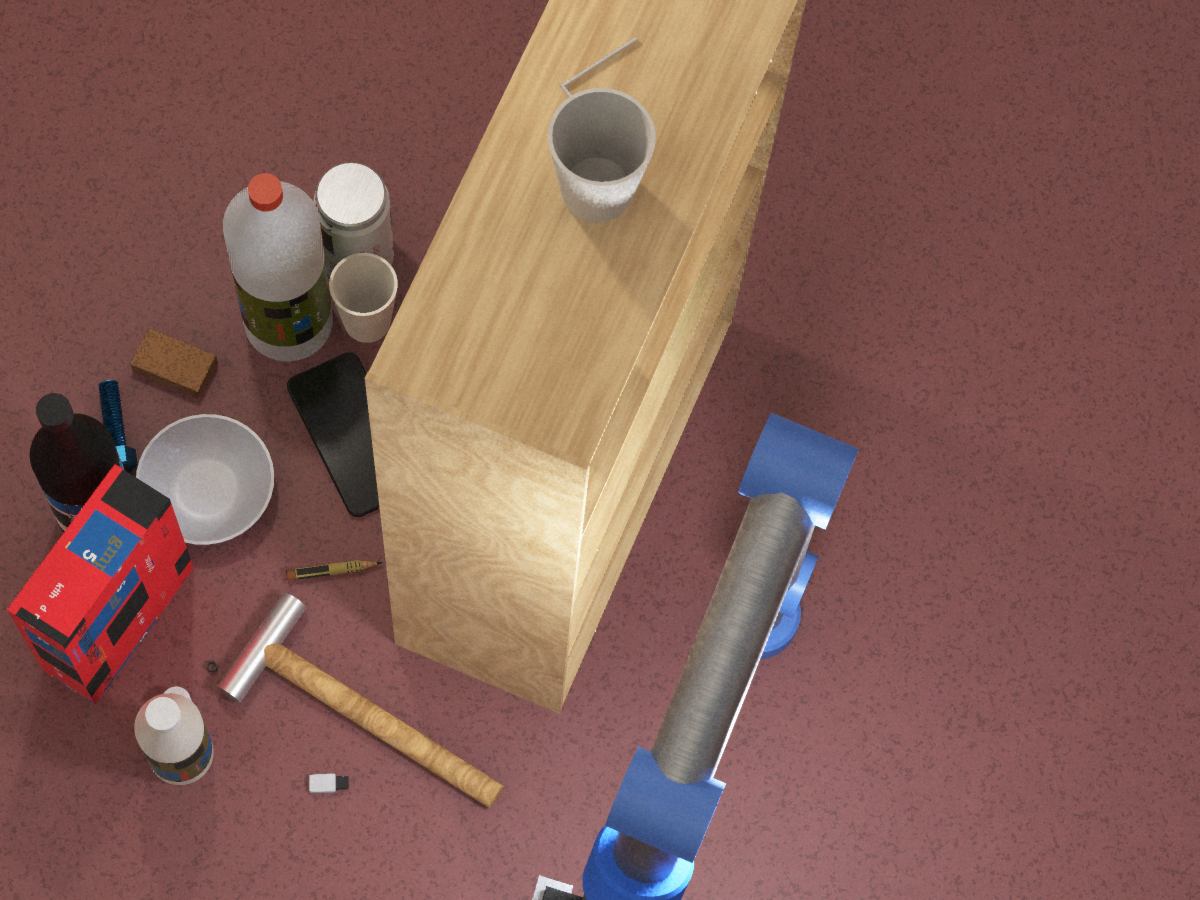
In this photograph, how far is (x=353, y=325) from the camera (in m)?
2.660

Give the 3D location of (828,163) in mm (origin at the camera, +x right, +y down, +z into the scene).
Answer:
(233, -292, 2798)

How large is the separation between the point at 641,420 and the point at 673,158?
1.195 feet

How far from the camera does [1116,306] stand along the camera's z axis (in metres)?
2.759

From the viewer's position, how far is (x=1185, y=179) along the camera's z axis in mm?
2808

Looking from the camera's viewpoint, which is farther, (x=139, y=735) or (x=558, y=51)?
(x=139, y=735)

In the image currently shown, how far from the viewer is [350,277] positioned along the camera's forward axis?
2670mm

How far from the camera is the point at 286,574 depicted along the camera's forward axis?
2.622 metres

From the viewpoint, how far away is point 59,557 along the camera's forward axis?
2406 millimetres

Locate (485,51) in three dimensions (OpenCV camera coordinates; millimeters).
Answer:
(-118, -409, 2823)

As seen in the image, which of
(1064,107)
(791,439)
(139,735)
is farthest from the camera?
(1064,107)

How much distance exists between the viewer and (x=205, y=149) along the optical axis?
109.24 inches

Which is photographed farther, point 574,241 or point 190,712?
point 190,712

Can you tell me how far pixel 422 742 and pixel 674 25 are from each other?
81.5 cm

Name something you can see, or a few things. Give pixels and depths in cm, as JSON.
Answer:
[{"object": "box", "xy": [174, 363], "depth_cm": 267.5}]

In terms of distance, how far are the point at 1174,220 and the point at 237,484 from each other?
98.1cm

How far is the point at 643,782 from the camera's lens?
191.9 centimetres

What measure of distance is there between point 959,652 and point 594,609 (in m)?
0.352
